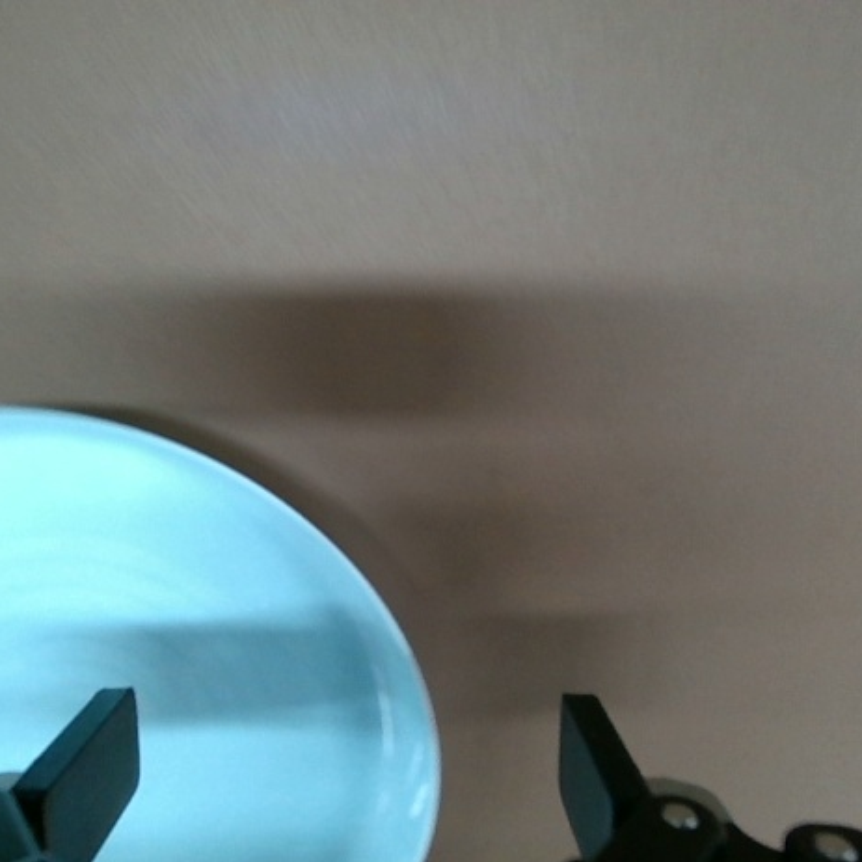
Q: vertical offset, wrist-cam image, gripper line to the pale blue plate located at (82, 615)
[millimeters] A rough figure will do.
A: up 17 mm
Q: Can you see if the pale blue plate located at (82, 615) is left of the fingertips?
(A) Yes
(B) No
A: A
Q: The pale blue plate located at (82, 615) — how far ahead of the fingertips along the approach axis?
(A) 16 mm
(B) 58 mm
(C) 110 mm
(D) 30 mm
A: A
